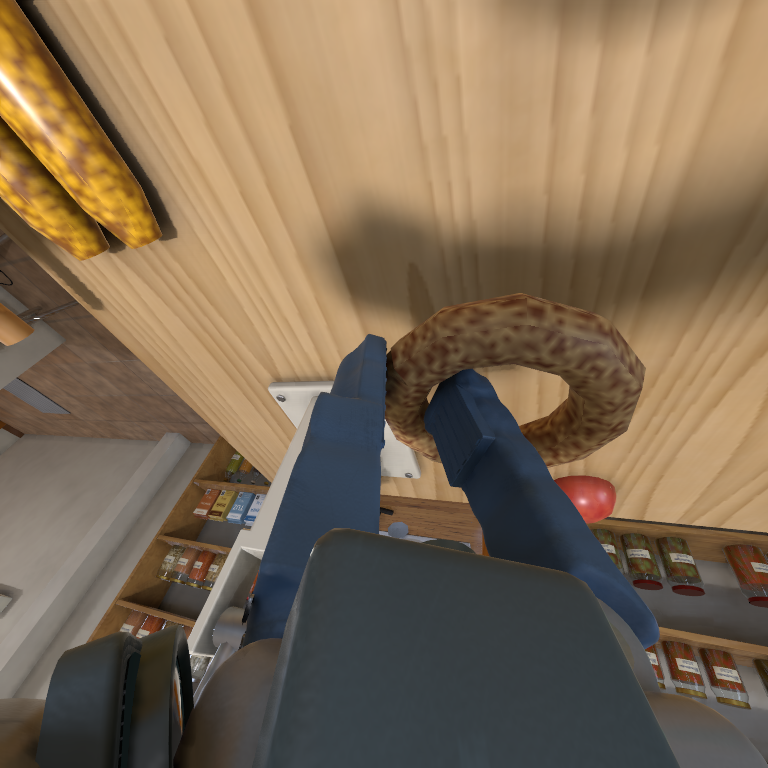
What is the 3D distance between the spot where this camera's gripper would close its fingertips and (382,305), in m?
0.13

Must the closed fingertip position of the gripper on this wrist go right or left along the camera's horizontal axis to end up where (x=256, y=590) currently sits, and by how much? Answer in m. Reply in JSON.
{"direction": "left", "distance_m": 0.019}

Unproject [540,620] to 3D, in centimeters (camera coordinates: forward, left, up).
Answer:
(2.9, -1.5, -2.2)

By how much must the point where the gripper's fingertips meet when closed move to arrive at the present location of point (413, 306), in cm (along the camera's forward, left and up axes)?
(10.6, -2.7, 5.6)

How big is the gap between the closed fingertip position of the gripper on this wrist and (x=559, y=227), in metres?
0.15

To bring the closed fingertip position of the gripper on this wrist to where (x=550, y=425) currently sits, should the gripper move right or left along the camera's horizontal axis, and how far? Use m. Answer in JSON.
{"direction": "right", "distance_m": 0.084}

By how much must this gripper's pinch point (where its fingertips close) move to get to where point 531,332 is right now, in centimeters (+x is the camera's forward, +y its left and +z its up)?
(-4.6, -5.1, 1.0)

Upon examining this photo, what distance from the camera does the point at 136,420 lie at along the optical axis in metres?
2.62

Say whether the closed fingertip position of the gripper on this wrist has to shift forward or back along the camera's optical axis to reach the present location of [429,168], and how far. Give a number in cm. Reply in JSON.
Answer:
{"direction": "forward", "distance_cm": 3.4}

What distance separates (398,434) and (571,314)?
9.5 cm

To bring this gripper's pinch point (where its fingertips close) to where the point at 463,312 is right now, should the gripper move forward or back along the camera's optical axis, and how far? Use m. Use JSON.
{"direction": "back", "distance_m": 0.037}

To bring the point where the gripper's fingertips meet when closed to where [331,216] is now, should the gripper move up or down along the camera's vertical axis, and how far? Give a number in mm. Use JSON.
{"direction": "up", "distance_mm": 108}

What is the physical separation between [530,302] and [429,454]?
95mm

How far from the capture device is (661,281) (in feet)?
0.67

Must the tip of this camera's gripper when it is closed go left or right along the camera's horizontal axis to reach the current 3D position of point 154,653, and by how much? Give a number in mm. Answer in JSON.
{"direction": "left", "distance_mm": 24}

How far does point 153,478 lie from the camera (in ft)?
7.95

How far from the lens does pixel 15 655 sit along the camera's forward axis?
67.29 inches

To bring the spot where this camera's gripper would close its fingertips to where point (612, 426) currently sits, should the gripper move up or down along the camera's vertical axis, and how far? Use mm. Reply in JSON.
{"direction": "down", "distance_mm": 25}

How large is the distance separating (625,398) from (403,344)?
0.09m

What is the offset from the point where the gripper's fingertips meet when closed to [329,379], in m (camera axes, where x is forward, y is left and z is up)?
(0.199, 0.058, -0.003)
